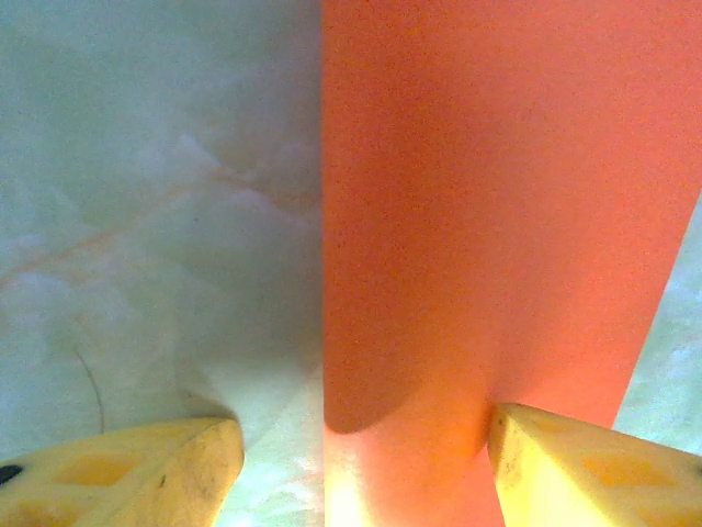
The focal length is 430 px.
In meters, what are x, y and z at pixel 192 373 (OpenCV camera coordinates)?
(-0.030, 0.021, 0.080)

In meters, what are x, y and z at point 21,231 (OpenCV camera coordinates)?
(-0.048, -0.005, 0.062)

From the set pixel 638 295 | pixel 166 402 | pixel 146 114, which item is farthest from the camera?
pixel 638 295

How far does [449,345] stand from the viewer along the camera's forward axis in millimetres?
88

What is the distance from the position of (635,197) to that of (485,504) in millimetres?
87

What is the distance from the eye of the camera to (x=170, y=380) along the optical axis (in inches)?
3.13

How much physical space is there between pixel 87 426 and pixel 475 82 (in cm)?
9.1

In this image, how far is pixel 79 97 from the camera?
0.187 ft

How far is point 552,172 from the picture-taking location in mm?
79

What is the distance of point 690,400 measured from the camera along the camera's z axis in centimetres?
13.1

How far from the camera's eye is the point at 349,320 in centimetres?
8.1

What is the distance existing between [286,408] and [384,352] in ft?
0.079

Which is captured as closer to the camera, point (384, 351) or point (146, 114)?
point (146, 114)

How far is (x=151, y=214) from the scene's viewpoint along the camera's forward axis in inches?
2.60

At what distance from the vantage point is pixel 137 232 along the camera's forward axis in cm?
6.7

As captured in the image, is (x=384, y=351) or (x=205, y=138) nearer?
(x=205, y=138)
